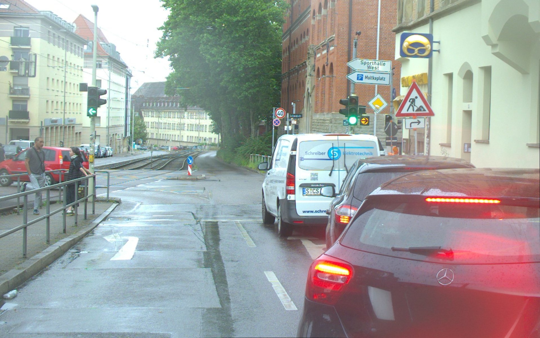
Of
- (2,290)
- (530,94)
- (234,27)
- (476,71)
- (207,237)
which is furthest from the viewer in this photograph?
(234,27)

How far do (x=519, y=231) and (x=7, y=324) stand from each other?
217 inches

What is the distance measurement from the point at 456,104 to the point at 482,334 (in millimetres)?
22563

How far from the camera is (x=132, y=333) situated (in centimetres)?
809

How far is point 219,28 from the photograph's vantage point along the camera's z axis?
78032mm

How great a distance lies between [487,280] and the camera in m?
4.32

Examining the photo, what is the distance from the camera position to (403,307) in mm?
4467

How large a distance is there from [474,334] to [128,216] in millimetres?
18673

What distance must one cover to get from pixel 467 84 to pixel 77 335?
18.5m

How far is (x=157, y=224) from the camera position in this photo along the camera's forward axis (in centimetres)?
2012

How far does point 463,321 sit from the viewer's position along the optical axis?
4359 millimetres

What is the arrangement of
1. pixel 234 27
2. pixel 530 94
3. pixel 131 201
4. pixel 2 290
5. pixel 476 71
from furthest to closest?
pixel 234 27 > pixel 131 201 > pixel 476 71 > pixel 530 94 > pixel 2 290

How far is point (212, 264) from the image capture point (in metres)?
13.1

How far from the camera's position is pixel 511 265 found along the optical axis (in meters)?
4.31

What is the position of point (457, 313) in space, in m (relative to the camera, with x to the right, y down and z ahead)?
(0.86, 0.67, 4.39)

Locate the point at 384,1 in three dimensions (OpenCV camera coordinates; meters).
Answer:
(6.41, -8.94, 53.06)

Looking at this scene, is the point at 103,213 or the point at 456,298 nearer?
the point at 456,298

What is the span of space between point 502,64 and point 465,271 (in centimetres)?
1810

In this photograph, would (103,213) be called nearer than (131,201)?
Yes

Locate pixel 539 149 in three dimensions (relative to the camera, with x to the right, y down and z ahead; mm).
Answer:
(5376, -320, 19109)

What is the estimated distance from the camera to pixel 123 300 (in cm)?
977

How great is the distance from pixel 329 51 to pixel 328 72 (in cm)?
186

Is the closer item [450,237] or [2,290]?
[450,237]
